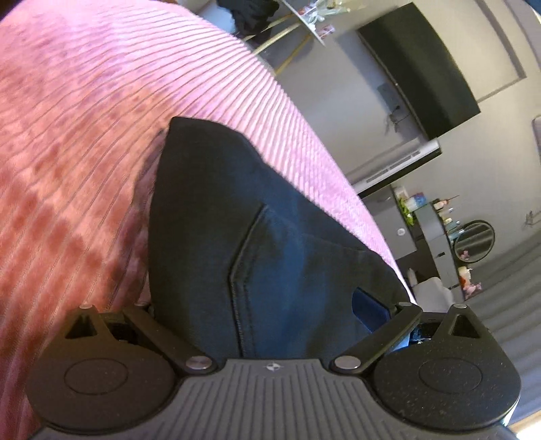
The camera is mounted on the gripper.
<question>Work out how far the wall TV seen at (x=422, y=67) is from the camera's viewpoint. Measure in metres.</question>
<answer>Around 1.267 metres.</answer>
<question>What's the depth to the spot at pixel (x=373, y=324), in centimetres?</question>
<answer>Around 11.3 centimetres.</answer>
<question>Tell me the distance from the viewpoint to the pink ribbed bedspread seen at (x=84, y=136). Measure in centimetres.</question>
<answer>Around 13.3 centimetres.</answer>
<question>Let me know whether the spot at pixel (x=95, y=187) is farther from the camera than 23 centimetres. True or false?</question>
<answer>False.</answer>
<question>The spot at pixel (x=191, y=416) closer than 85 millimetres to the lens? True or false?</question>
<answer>True.</answer>
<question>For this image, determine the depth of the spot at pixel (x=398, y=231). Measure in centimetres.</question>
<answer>Around 152.5 centimetres.</answer>
